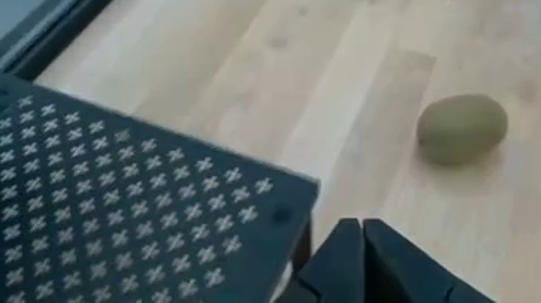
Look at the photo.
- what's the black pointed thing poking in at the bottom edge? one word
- gripper
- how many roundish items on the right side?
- one
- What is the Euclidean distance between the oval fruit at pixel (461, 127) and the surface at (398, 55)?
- around 0.128 m
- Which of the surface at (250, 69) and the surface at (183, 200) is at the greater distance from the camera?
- the surface at (250, 69)
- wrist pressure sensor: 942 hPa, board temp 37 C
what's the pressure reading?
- 942 hPa
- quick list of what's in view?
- greenish-brown oval object, dark panel with pale crosses, pale wood surface, black gripper
